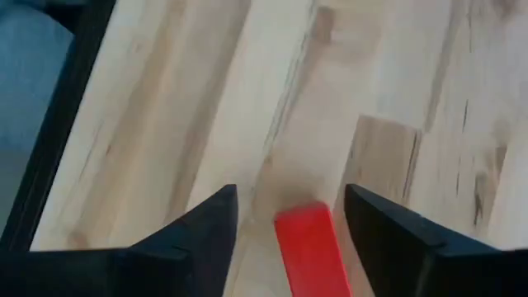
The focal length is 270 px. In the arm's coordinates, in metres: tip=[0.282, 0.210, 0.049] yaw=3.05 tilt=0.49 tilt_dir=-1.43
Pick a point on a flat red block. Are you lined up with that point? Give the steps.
Flat red block: at (309, 247)
Where the gripper would land: (297, 190)
Error right in the image ~ 0.005 m
Error up in the image ~ -0.025 m
Image right, in the arm's axes = (cos(yaw), sin(yaw)) = (cos(3.05), sin(3.05)) = (-0.996, 0.091)
Image up, in the arm's axes = (-sin(yaw), cos(yaw)) = (-0.091, -0.996)
Move = error right * image right + error up * image up = 0.005 * (-0.996, 0.091) + (-0.025) * (-0.091, -0.996) = (-0.003, 0.025) m
Target = tip + move = (0.282, 0.210) + (-0.003, 0.025) = (0.279, 0.235) m
Distance to move = sqrt((-0.003)**2 + 0.025**2) = 0.025 m
Lined up (within 0.02 m)? 0.025 >= 0.02, so no
